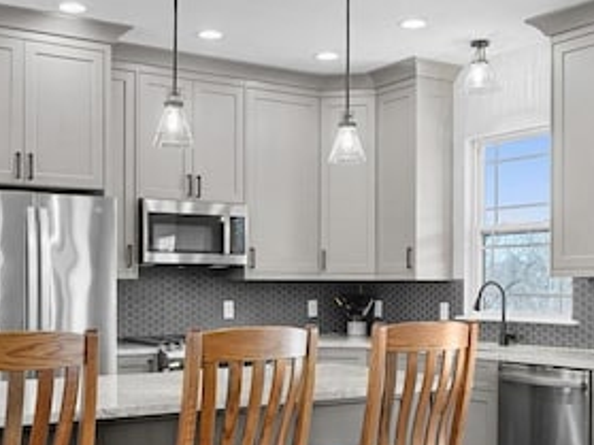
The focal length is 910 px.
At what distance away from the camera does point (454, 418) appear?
3.07 m

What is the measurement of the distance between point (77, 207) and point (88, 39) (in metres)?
0.94

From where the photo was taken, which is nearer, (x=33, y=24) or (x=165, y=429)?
(x=165, y=429)

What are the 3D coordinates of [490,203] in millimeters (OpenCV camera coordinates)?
(1211, -116, 5717)

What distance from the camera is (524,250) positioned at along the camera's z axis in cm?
544

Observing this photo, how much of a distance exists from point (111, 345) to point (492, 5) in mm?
2607

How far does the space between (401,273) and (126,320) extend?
1.76 m

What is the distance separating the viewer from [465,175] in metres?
5.81

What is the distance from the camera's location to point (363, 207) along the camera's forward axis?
6.05m

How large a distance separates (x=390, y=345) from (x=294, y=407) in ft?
1.17

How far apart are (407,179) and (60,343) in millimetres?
3844

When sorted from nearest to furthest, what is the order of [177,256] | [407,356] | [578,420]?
[407,356] < [578,420] < [177,256]

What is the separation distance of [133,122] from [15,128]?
2.66 ft

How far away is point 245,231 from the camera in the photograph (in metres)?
5.68

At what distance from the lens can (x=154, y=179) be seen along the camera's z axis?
5414 millimetres

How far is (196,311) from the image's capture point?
5.91 m

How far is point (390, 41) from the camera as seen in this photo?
210 inches

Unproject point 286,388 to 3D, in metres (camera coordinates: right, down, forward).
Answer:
(-0.03, 0.50, 2.70)

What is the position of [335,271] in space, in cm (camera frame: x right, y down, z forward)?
(25, 33, 604)

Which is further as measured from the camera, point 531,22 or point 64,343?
point 531,22

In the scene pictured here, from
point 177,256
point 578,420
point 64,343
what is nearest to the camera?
point 64,343

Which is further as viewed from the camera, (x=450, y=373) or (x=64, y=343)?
(x=450, y=373)

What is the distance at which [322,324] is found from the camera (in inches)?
254
